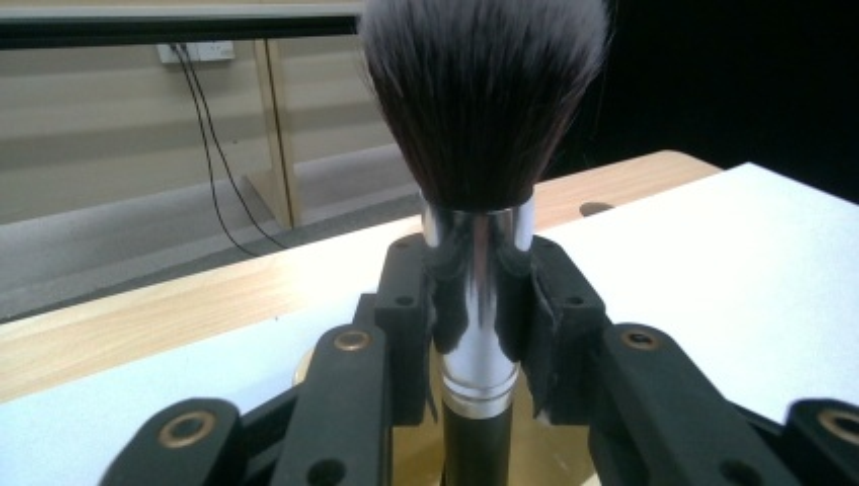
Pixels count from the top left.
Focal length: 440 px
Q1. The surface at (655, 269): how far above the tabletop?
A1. 0.000 m.

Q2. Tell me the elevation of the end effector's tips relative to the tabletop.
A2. 0.151 m.

